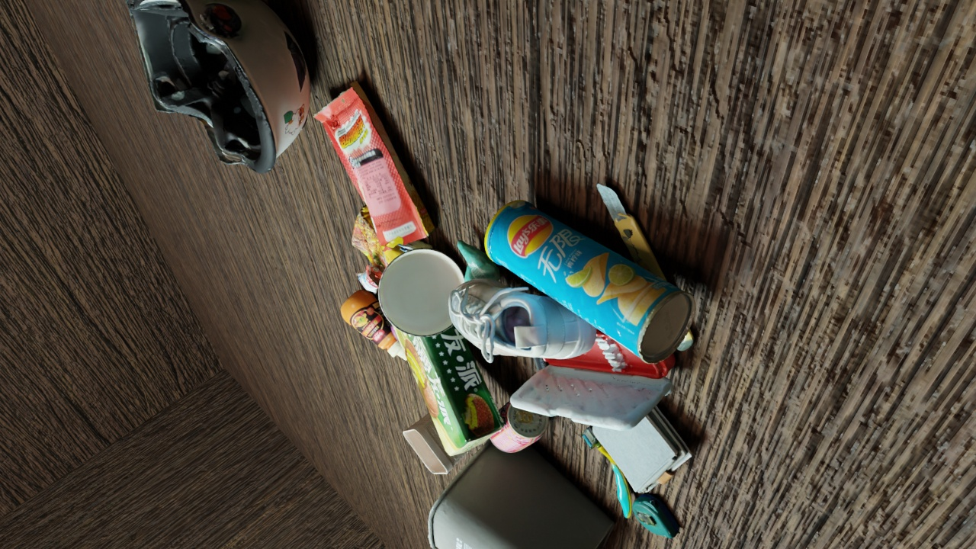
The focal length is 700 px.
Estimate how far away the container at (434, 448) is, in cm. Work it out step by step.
Opposite edges: (413, 423), (452, 469)
True span across the line of sight ≈ 10.1 cm
Span in the image = √((452 − 413)² + (469 − 423)²) = 60 px
Distance = focal length × true span ÷ span in the image = 700 × 10.1 ÷ 60 = 117.8 cm
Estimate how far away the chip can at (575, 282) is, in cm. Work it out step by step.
Opposite edges: (489, 222), (683, 338)
True span across the line of sight ≈ 21.1 cm
Span in the image = √((683 − 489)² + (338 − 222)²) = 226 px
Distance = focal length × true span ÷ span in the image = 700 × 21.1 ÷ 226 = 65.4 cm
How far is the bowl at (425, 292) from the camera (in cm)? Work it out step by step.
Opposite edges: (379, 282), (463, 282)
True span across the line of sight ≈ 11.4 cm
Span in the image = 463 − 379 = 84 px
Distance = focal length × true span ÷ span in the image = 700 × 11.4 ÷ 84 = 95.0 cm
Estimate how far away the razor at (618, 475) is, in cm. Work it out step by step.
Opposite edges: (587, 428), (632, 514)
True span across the line of sight ≈ 12.6 cm
Span in the image = √((632 − 587)² + (514 − 428)²) = 97 px
Distance = focal length × true span ÷ span in the image = 700 × 12.6 ÷ 97 = 90.9 cm
